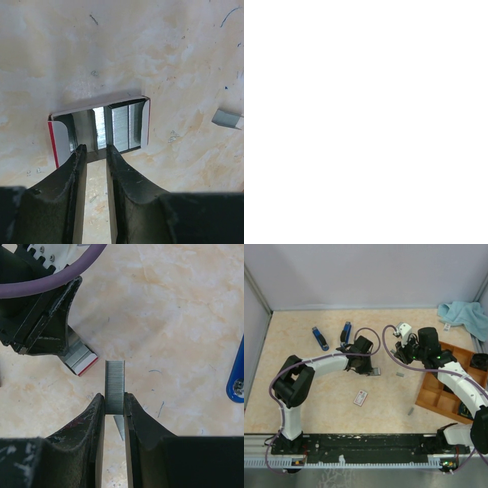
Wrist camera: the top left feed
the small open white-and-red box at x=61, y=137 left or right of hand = left
